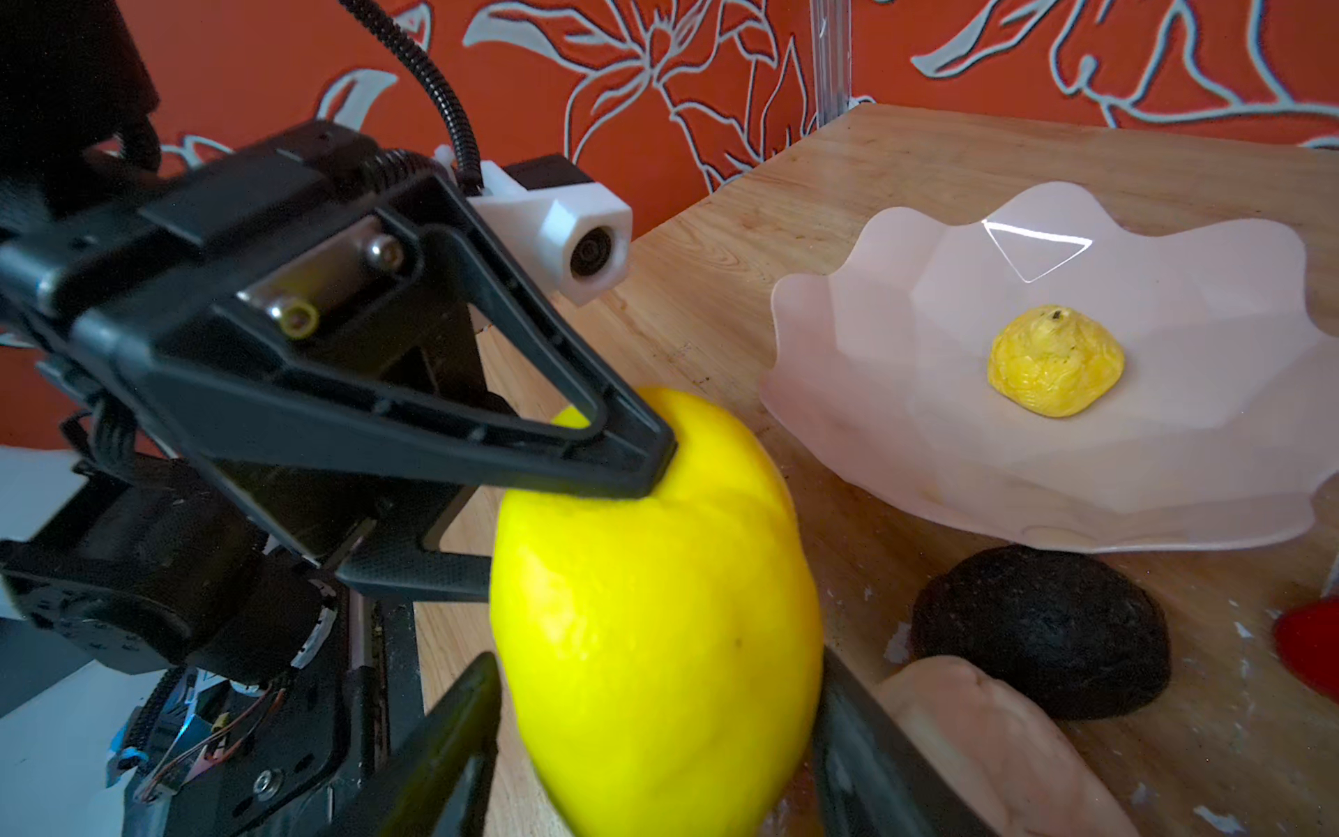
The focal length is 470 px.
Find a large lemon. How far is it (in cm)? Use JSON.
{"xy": [657, 626], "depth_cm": 7.5}
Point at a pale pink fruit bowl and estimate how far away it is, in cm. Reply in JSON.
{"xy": [1197, 457], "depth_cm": 21.0}
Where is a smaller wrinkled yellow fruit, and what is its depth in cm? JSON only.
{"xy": [1057, 358], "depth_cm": 24.3}
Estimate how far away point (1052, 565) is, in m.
0.175
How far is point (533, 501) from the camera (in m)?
0.091
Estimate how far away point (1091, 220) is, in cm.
29.2
